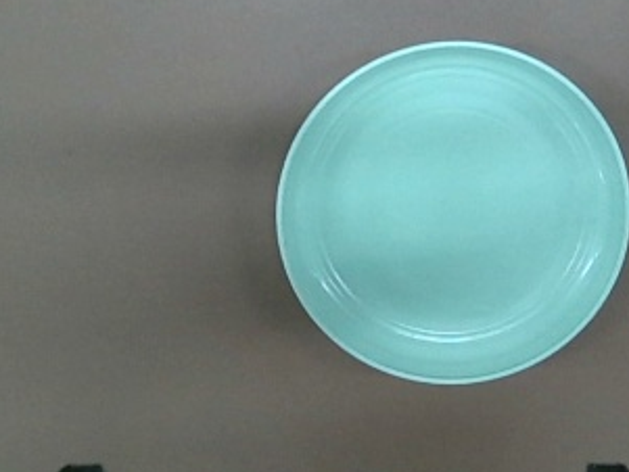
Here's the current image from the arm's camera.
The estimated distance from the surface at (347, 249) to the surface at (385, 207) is 3 centimeters.
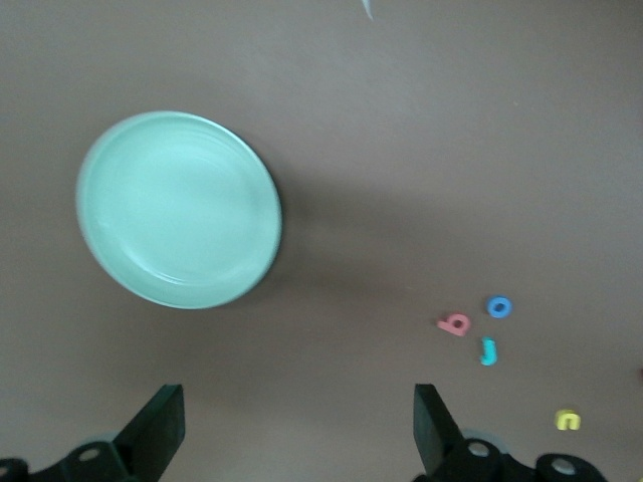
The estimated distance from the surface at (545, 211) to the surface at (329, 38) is 28 centimeters.
